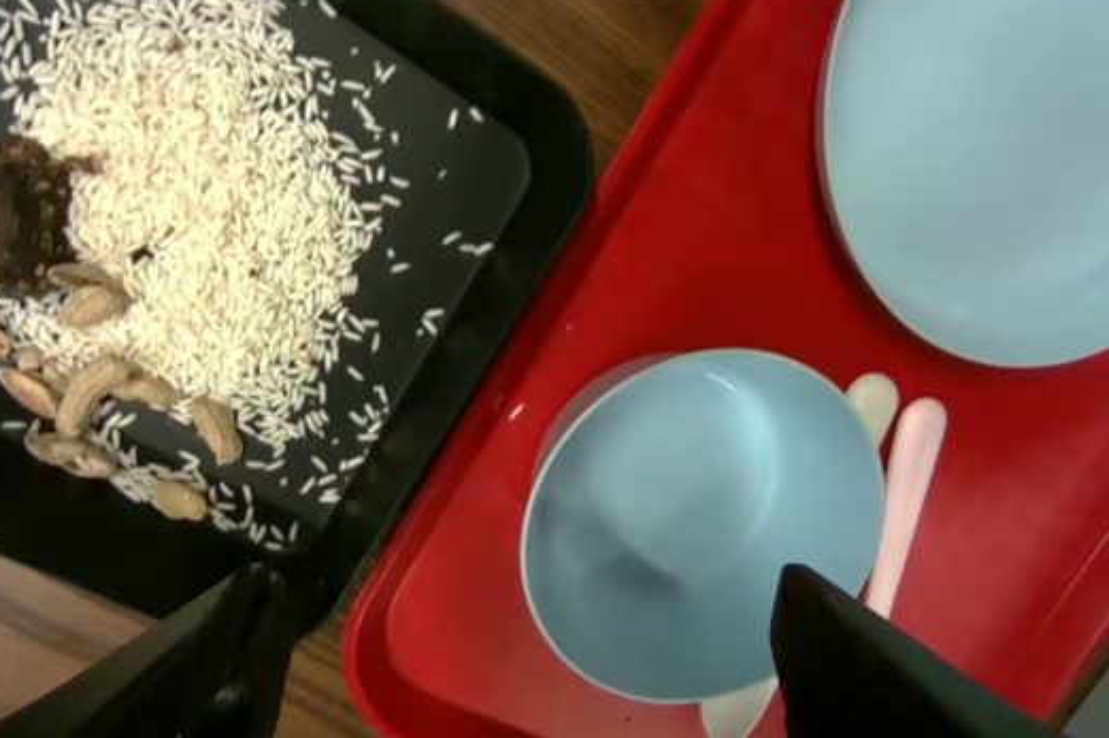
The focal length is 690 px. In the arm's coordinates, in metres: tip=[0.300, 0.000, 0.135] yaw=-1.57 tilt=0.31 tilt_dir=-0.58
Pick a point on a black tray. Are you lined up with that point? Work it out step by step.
Black tray: pixel (488, 186)
Spot straight below the gripper: (463, 397)
Gap right in the picture ~ 0.011 m
Gap up in the picture ~ 0.061 m
Picture right, in the arm's axes = (cos(yaw), sin(yaw)) = (cos(-1.57), sin(-1.57)) = (0.001, -1.000)
Picture up, in the arm's axes = (-sin(yaw), cos(yaw)) = (1.000, 0.001)
Move = gap right * picture right + gap up * picture up = 0.011 * (0.001, -1.000) + 0.061 * (1.000, 0.001) = (0.061, -0.011) m
Target = tip + move = (0.300, 0.000) + (0.061, -0.011) = (0.361, -0.011) m
Length of the move = sqrt(0.061**2 + (-0.011)**2) = 0.062 m
Lined up (within 0.02 m)? 0.062 >= 0.02, so no
